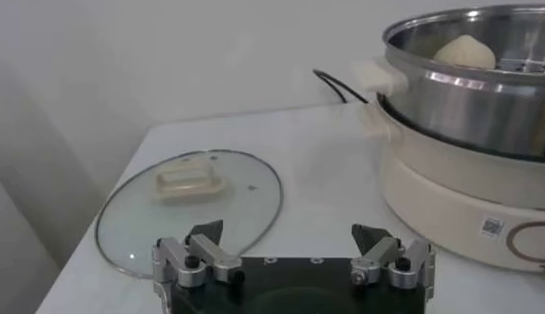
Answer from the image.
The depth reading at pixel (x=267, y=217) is 45.7 centimetres.
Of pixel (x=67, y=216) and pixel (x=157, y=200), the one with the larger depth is pixel (x=67, y=216).
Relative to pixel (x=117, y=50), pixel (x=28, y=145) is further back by 11.3 centimetres.
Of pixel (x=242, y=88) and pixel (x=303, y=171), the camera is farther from pixel (x=242, y=88).
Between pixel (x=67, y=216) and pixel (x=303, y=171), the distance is 74.4 centimetres.
